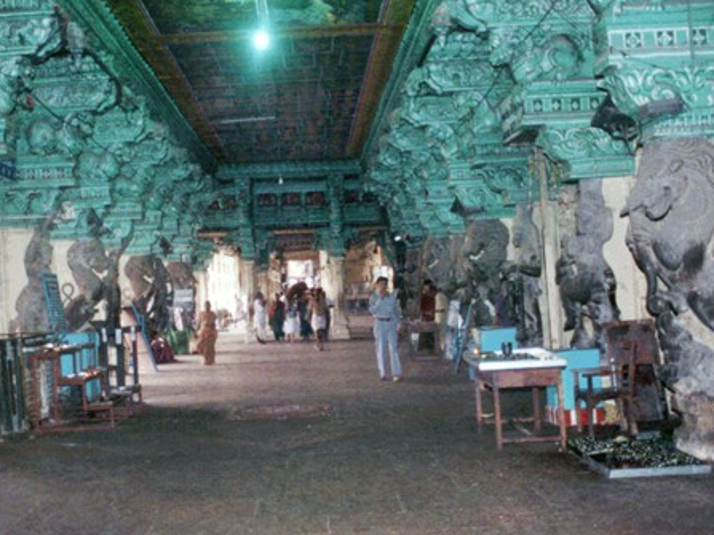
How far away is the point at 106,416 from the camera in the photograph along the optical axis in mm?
10984

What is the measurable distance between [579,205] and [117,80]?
6.04 m

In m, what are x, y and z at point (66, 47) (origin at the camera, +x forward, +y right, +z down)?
(9.51, -3.15, -2.39)

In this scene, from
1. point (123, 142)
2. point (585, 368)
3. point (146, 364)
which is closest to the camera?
point (585, 368)

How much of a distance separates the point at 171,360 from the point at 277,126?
5902 mm

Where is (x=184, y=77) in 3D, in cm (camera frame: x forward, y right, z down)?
(1479, -289, -318)

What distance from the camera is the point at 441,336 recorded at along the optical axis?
20.7 meters

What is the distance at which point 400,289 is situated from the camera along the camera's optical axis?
29.5m

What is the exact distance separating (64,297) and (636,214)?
9.67m

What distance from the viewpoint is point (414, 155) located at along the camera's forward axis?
1737cm

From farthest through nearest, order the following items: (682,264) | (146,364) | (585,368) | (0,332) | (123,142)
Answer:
(146,364)
(123,142)
(0,332)
(585,368)
(682,264)

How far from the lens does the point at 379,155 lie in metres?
19.2

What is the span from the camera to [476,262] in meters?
14.7

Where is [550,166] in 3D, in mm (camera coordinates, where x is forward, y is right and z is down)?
(12434, 2613, -1366)

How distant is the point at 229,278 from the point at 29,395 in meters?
28.7

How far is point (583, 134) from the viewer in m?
9.13

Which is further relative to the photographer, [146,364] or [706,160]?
[146,364]

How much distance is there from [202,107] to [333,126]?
3870 mm

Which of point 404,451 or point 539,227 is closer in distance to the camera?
point 404,451

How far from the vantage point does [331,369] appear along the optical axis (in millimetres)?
16841

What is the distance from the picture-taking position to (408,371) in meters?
16.1

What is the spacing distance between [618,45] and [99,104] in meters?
6.63
